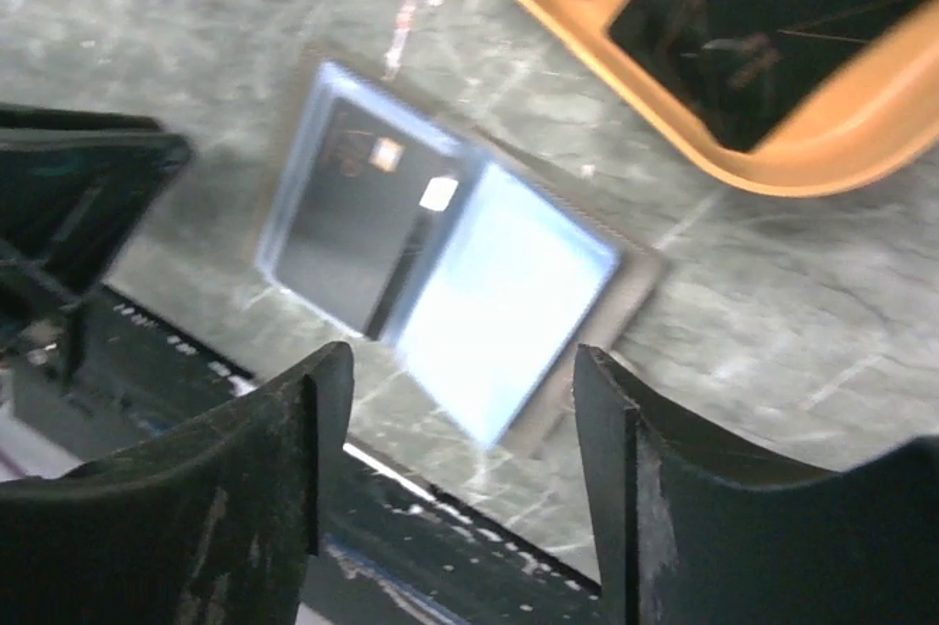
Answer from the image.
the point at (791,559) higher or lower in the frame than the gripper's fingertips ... lower
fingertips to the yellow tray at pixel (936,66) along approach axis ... 2.8 inches
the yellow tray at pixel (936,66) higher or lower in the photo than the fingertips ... higher
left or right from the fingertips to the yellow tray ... right
